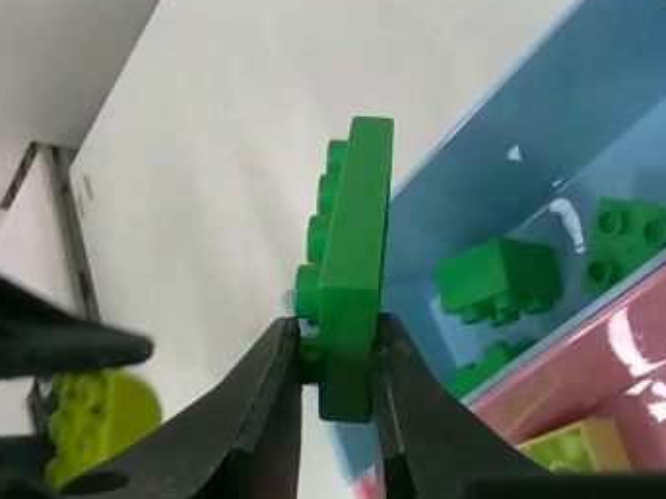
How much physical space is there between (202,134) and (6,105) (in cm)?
28.7

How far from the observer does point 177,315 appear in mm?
499

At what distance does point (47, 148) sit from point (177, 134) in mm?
269

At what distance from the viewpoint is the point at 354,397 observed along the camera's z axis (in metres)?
0.13

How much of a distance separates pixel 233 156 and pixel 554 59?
27.7 cm

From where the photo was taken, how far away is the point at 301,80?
419mm

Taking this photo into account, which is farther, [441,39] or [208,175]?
[208,175]

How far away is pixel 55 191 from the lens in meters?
0.70

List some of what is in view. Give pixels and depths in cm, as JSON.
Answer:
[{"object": "flat green lego plate", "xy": [364, 247], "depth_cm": 13.5}, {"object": "light blue tray", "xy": [597, 121], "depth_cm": 24.9}]

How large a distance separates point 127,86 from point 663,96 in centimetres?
44.9

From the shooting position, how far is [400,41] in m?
0.36

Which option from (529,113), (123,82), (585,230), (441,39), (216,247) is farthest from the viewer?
(123,82)

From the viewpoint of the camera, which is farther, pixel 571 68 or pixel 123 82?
pixel 123 82

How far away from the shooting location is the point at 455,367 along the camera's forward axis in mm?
309

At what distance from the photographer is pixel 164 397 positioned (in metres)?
0.50

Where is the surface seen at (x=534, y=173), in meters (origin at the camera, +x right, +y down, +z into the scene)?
(0.070, -0.026, 0.263)

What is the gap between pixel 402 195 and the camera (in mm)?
250

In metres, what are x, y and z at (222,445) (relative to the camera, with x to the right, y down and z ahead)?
(-0.012, 0.022, 0.085)
